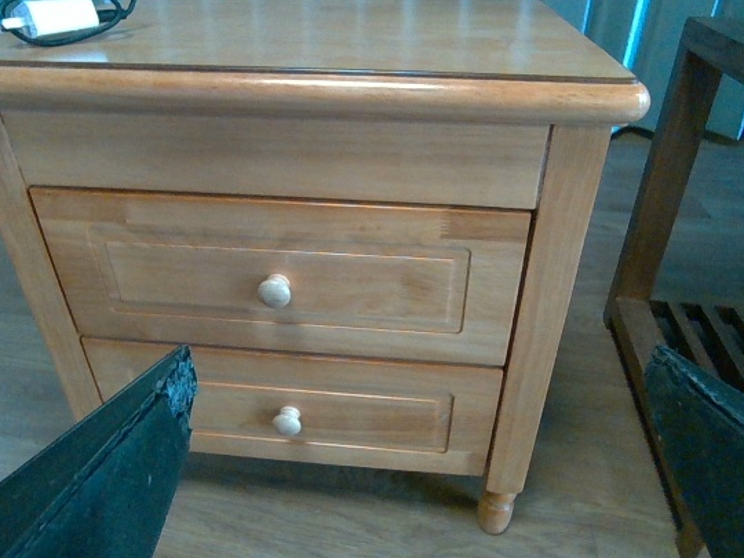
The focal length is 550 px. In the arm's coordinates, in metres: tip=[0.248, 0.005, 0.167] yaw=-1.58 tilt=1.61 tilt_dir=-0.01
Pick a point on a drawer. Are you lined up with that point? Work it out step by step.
Drawer: pixel (396, 415)
Going straight down, the gripper lands: below the picture
Error right in the picture ≈ 0.013 m
Error up in the picture ≈ 0.294 m
Picture right, in the arm's axes = (cos(yaw), sin(yaw)) = (cos(-1.58), sin(-1.58)) = (-0.009, -1.000)
Picture up, in the arm's axes = (-sin(yaw), cos(yaw)) = (1.000, -0.009)
Move = error right * picture right + error up * picture up = 0.013 * (-0.009, -1.000) + 0.294 * (1.000, -0.009) = (0.294, -0.016) m
New position = tip + move = (0.248, 0.005) + (0.294, -0.016) = (0.542, -0.011) m
Distance to move = sqrt(0.294^2 + (-0.016)^2) = 0.294 m
Lined up (within 0.02 m)? 0.294 >= 0.02, so no
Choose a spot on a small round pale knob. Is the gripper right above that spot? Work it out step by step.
Small round pale knob: pixel (285, 422)
Going straight down, the gripper lands: below the picture
Error right in the picture ≈ -0.089 m
Error up in the picture ≈ 0.286 m
Picture right, in the arm's axes = (cos(yaw), sin(yaw)) = (cos(-1.58), sin(-1.58)) = (-0.009, -1.000)
Picture up, in the arm's axes = (-sin(yaw), cos(yaw)) = (1.000, -0.009)
Move = error right * picture right + error up * picture up = -0.089 * (-0.009, -1.000) + 0.286 * (1.000, -0.009) = (0.287, 0.086) m
New position = tip + move = (0.248, 0.005) + (0.287, 0.086) = (0.535, 0.091) m
Distance to move = sqrt(0.287^2 + 0.086^2) = 0.300 m
Lined up (within 0.02 m)? 0.300 >= 0.02, so no
